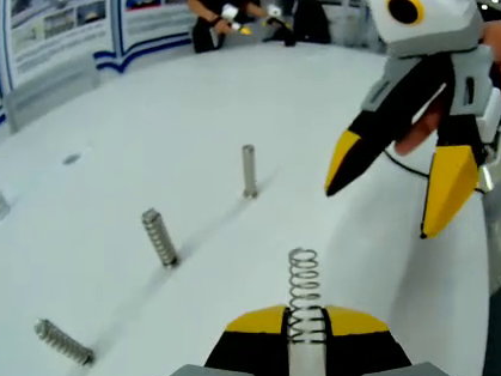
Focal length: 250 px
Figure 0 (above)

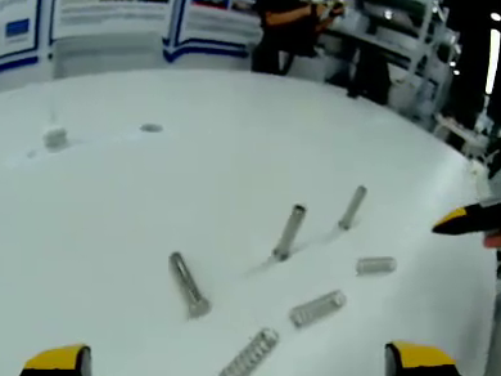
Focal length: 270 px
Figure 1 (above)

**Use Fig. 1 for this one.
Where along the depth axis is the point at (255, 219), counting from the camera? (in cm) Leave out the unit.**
30.2

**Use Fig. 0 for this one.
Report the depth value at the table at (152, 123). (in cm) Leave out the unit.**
46.2

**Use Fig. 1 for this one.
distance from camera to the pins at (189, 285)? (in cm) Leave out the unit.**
20.2

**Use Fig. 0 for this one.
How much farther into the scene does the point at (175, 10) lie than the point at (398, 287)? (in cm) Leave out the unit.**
177.1

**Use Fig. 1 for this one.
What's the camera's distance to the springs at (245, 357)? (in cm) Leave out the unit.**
16.2

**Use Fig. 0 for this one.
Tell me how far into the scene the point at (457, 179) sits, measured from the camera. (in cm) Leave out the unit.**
9.0

